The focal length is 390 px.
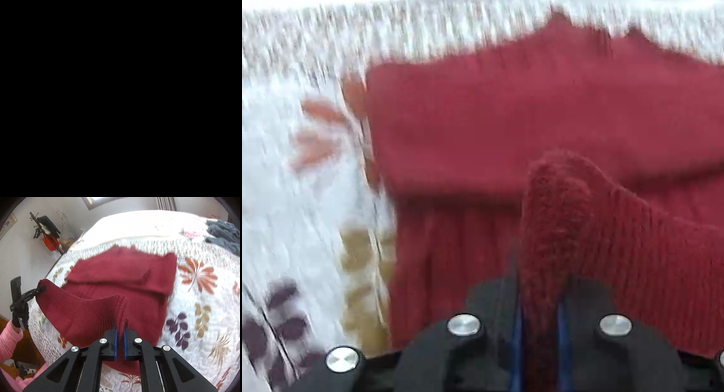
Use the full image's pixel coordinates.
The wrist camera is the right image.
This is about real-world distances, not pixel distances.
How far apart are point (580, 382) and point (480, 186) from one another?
0.211 metres

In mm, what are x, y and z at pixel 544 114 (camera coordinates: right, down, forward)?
(53, -71, 330)

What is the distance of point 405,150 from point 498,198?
0.260 ft

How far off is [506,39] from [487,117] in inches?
5.46

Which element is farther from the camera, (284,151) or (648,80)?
(648,80)

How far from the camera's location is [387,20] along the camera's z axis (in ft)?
1.413

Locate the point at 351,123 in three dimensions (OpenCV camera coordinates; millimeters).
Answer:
(-113, -59, 315)

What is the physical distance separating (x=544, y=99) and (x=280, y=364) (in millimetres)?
298

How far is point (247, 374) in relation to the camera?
0.186 m

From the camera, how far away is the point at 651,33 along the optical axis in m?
0.461

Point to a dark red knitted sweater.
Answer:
(600, 121)

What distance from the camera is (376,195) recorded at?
27.3 centimetres

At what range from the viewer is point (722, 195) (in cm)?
28.5

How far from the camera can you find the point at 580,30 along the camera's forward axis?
41.8 cm

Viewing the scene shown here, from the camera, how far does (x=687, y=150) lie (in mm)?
315

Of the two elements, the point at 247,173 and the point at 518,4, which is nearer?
the point at 247,173

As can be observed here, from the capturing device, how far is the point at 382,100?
32.1cm

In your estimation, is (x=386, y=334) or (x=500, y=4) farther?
(x=500, y=4)
